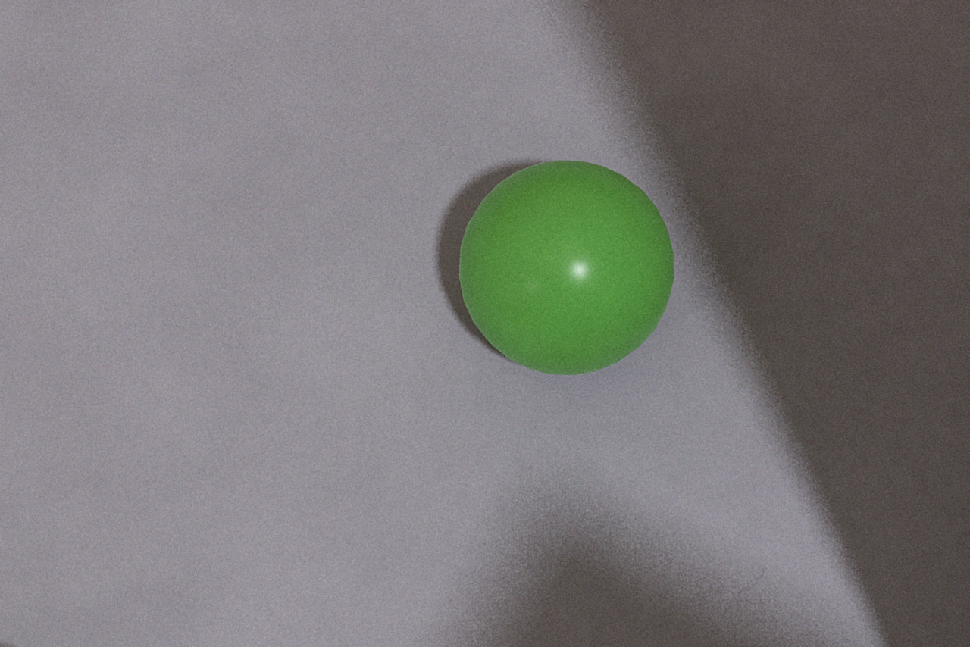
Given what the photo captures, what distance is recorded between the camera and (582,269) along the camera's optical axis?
0.294 m

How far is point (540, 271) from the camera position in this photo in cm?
29.5

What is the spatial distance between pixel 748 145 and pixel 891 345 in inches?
1.98

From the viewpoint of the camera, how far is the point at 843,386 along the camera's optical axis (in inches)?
12.87

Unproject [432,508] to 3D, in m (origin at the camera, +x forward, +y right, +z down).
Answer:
(0.318, -0.010, 0.035)

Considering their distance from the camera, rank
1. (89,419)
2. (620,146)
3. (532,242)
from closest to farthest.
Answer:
(532,242)
(89,419)
(620,146)

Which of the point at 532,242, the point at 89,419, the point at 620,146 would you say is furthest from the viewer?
the point at 620,146

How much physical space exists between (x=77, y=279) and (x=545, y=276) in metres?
0.099

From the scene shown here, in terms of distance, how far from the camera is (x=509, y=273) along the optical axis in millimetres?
297

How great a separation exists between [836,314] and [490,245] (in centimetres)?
7.6

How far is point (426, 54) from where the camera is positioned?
35.2 cm

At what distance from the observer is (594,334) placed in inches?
11.77

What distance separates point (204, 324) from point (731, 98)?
0.383 ft

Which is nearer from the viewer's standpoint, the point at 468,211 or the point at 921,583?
the point at 921,583

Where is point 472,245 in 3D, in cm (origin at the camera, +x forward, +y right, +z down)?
(30.5, -0.2, -1.4)

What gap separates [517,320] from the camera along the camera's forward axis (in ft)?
0.982

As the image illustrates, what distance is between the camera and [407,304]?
1.091ft

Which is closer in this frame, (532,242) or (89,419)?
(532,242)

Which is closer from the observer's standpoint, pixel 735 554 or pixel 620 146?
pixel 735 554

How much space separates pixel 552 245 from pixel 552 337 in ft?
0.055

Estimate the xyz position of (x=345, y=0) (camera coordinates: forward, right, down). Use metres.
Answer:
(0.357, -0.029, -0.068)

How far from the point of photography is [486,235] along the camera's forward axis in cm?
30.2
